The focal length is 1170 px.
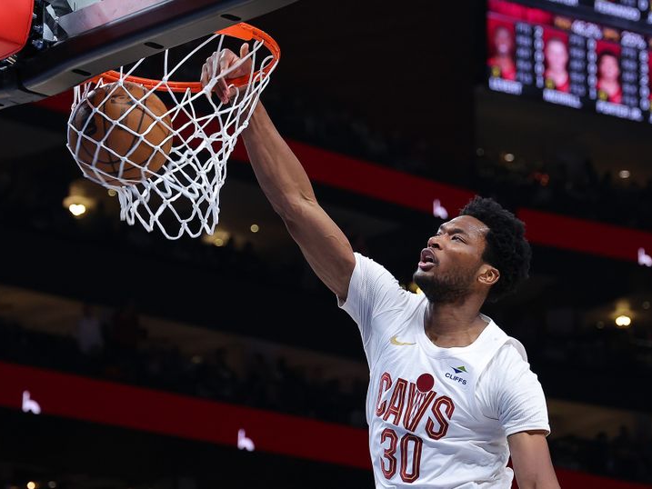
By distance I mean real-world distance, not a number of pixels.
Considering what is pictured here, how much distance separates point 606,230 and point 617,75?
2.95 meters

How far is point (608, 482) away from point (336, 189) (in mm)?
5323

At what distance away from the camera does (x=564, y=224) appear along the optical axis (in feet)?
58.4

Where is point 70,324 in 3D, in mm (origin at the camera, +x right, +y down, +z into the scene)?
(-4016, 1251, 18383)

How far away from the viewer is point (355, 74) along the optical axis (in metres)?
18.9

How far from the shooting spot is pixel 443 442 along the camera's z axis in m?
3.42

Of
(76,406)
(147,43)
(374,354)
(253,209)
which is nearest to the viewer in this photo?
(147,43)

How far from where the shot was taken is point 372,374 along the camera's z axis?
145 inches

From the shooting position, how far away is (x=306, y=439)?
1388 cm

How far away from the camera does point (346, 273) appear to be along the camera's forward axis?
147 inches

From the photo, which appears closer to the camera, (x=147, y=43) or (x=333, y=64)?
(x=147, y=43)

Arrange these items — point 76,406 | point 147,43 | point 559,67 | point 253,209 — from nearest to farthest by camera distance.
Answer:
point 147,43 < point 76,406 < point 559,67 < point 253,209

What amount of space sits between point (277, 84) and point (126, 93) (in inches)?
570

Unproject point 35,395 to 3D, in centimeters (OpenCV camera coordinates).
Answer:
(-310, 162, 1248)

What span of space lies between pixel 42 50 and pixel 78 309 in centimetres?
1512

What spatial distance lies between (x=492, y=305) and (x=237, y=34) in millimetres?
14764

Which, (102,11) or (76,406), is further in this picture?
(76,406)

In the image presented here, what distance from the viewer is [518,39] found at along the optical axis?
1565 centimetres

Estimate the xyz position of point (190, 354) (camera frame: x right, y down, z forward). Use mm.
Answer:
(-2142, 1732, 18496)

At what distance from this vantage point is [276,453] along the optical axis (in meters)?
13.8

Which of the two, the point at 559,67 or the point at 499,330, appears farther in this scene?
the point at 559,67

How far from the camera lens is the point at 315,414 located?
560 inches

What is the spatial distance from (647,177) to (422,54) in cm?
613
